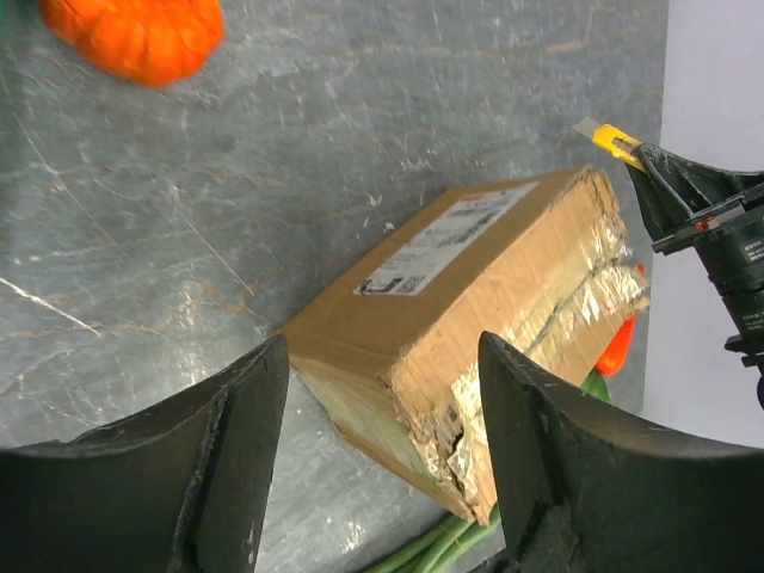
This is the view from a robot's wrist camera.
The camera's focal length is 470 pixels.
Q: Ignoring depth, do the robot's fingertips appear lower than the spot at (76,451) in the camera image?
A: no
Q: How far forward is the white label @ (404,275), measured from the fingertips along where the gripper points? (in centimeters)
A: around 11.1 centimeters
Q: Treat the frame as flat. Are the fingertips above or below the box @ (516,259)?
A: below
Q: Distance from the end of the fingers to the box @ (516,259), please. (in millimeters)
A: around 135 millimeters
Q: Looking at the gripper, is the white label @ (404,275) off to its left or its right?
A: right
